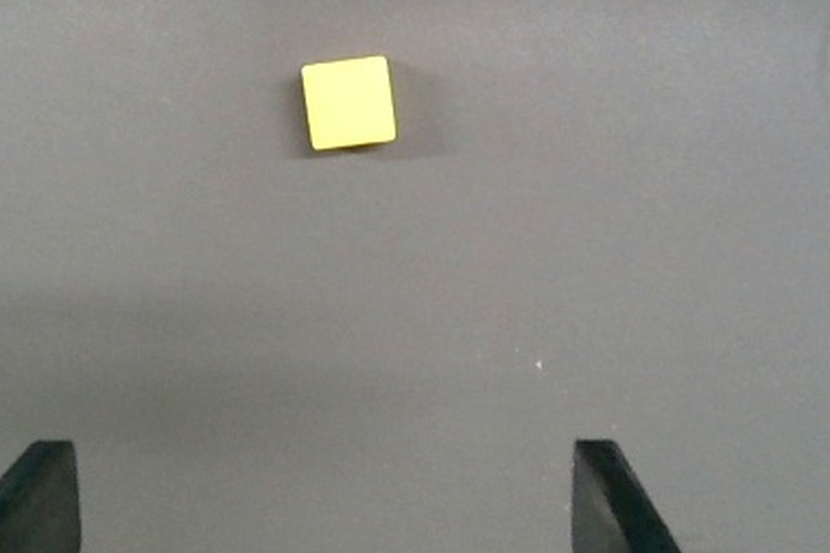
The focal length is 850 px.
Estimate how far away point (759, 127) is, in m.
0.542
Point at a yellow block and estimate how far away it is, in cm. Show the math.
Location: (350, 90)
Edges: (307, 108), (392, 98)
Apparent size = √((392 - 307)² + (108 - 98)²) = 86 px
Real size ≈ 5.0 cm
Depth = focal length · real size / apparent size = 850 · 5.0 / 86 = 49.4 cm
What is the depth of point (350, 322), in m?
0.562
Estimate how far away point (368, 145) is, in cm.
54.9
